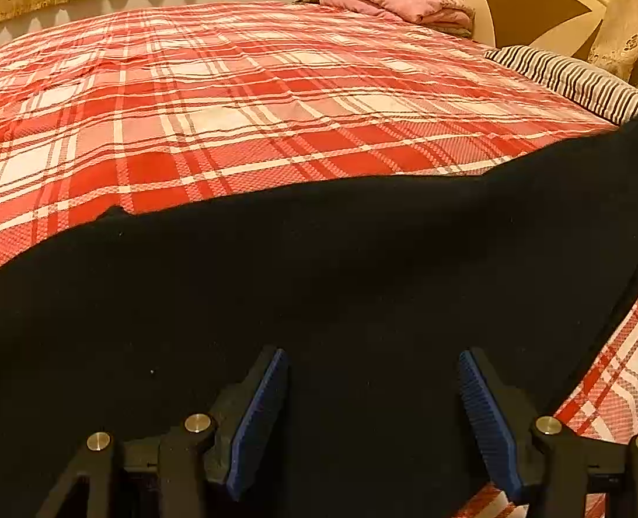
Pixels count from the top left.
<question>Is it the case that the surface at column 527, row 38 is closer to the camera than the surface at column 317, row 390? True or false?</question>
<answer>false</answer>
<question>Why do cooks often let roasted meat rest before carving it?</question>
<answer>Resting helps the meat hold on to its juices when it is cut.</answer>
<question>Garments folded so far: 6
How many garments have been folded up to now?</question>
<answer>So far, 6 garments have been folded.</answer>
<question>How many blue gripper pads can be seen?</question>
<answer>Two blue pads</answer>
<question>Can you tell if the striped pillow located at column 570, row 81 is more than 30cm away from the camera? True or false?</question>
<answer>true</answer>
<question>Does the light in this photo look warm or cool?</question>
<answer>The light looks warm, with a yellowish tint.</answer>
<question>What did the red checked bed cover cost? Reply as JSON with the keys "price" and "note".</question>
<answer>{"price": null, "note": "The photo can't show what the bed cover cost."}</answer>
